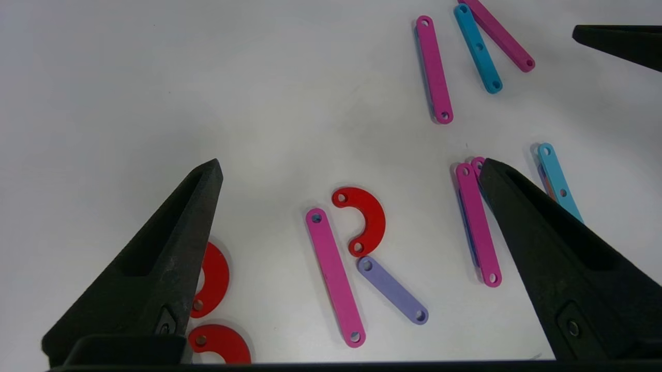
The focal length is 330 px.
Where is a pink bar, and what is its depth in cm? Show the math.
Location: (348, 316)
Opposite edges: (312, 208), (357, 346)
Size in the image = √((357 − 312)² + (346 − 208)²) = 145 px
Actual size ≈ 13.2 cm
Distance from the camera = focal length × actual size / size in the image = 330 × 13.2 / 145 = 30.0 cm
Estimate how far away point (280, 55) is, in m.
0.35
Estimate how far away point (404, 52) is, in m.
0.38
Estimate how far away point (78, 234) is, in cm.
28.3
